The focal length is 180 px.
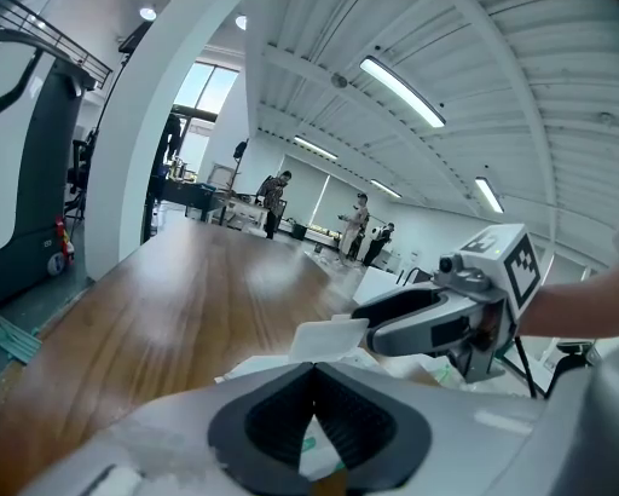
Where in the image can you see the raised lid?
(327, 338)

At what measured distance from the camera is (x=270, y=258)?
646mm

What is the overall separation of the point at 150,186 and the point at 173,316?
4.541 ft

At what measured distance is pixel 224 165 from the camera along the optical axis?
506.1 cm

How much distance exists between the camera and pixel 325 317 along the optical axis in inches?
15.18

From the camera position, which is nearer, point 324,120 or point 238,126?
point 324,120

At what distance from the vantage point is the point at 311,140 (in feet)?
14.61

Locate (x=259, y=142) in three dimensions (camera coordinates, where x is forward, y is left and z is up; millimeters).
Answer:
(5066, 1480, 3209)

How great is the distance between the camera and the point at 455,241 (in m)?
3.89

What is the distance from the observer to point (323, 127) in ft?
12.42

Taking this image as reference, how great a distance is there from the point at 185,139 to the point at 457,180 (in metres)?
7.48

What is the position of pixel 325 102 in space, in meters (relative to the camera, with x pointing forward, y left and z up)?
(2.808, -0.288, 2.577)

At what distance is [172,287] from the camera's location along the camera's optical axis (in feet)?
0.90

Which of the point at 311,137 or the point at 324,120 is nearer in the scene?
the point at 324,120

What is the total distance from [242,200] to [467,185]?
4.54 meters

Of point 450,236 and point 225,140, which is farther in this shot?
point 225,140

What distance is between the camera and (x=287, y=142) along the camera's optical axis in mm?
5189

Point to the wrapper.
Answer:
(310, 445)

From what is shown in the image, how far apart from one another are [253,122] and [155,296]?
209.16 inches
